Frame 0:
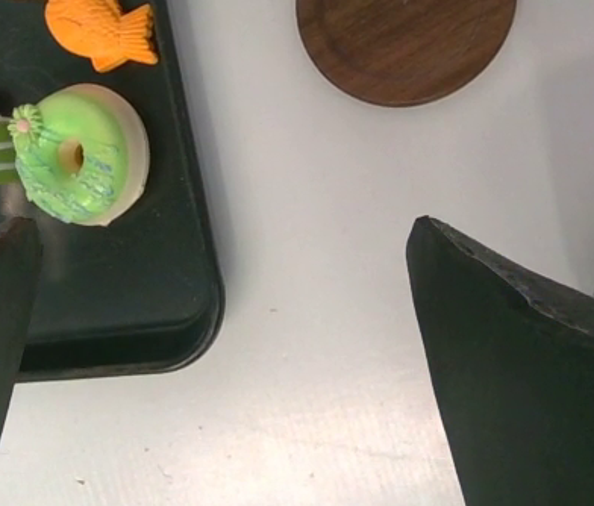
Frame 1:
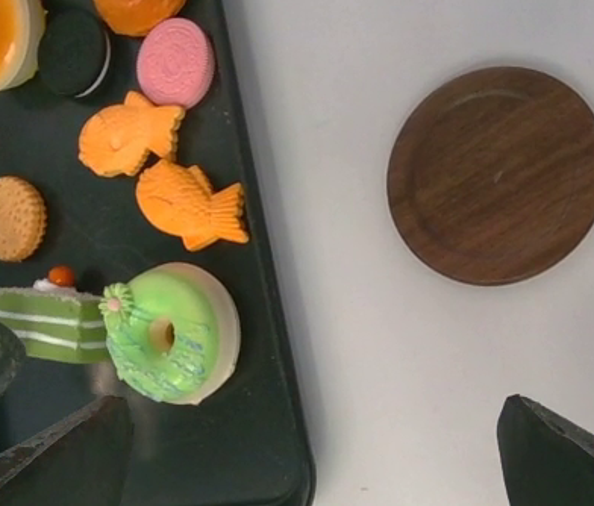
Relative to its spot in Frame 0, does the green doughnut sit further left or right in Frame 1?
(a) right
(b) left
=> a
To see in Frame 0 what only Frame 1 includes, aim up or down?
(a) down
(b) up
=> b
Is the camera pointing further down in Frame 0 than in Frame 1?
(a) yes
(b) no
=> a
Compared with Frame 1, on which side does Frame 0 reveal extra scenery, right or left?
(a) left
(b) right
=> b
